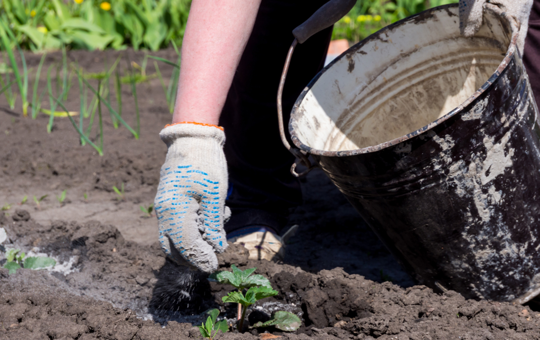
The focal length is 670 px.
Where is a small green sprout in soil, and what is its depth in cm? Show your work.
Position in the image: (254, 296)
Opposite edges: (221, 271), (296, 329)
Size in the image = sqrt((296 - 221)^2 + (329 - 271)^2) = 95 px
Real size: about 12.0 cm
Distance = focal length * real size / size in the image = 670 * 12.0 / 95 = 84.6 cm
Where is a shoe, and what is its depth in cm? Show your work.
Position in the image: (262, 242)
Opposite edges: (227, 237), (284, 245)
Size in the image = sqrt((284 - 227)^2 + (245 - 237)^2) = 58 px
Real size: about 9.2 cm
Distance = focal length * real size / size in the image = 670 * 9.2 / 58 = 106.3 cm
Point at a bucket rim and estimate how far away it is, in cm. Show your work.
Position in the image: (431, 124)
Opposite edges: (292, 139), (517, 27)
Size in the image = sqrt((517 - 292)^2 + (139 - 27)^2) = 251 px
Real size: about 28.7 cm
Distance = focal length * real size / size in the image = 670 * 28.7 / 251 = 76.6 cm
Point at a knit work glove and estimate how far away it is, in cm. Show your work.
Position in the image: (192, 195)
Opposite edges: (191, 123), (194, 266)
Size in the image = sqrt((194 - 191)^2 + (266 - 123)^2) = 143 px
Real size: about 17.8 cm
Distance = focal length * real size / size in the image = 670 * 17.8 / 143 = 83.4 cm
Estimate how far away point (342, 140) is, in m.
0.964
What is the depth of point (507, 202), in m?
0.795
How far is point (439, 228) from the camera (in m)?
0.802
